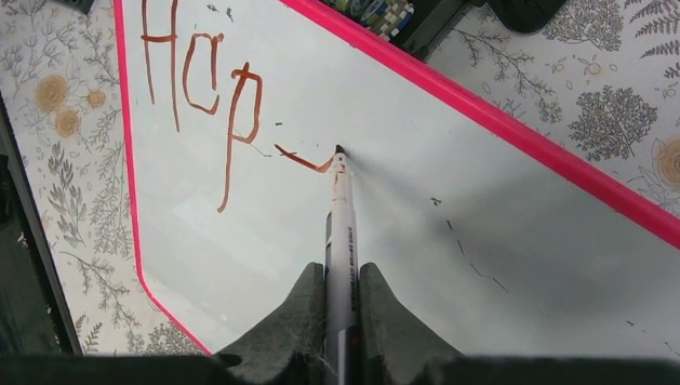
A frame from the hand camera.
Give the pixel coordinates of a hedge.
The camera can't see the hedge from here.
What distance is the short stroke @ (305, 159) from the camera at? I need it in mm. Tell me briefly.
Maybe 198 millimeters.
